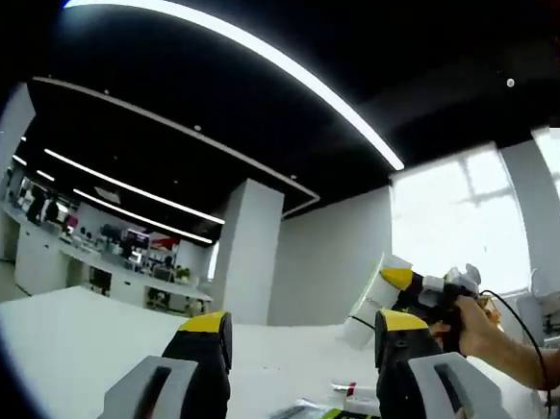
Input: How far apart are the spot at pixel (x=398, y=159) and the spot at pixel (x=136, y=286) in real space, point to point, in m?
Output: I'd say 3.153 m.
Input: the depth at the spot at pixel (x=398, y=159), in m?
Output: Somewhere near 1.998 m.
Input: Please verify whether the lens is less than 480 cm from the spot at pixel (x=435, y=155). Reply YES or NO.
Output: YES
